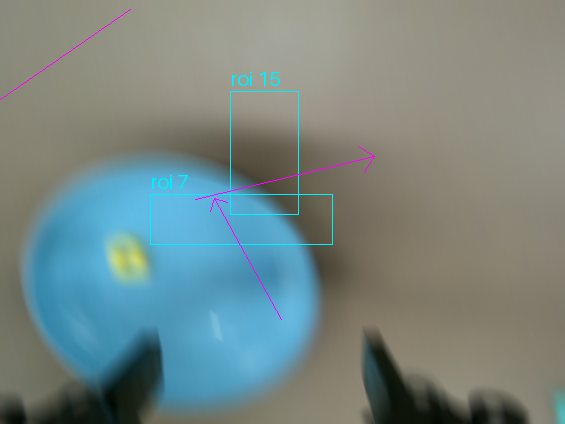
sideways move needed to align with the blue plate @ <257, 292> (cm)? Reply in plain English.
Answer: I'd say 1.1 cm left.
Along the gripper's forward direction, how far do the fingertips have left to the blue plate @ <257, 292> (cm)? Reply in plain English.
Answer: Around 9.4 cm forward.
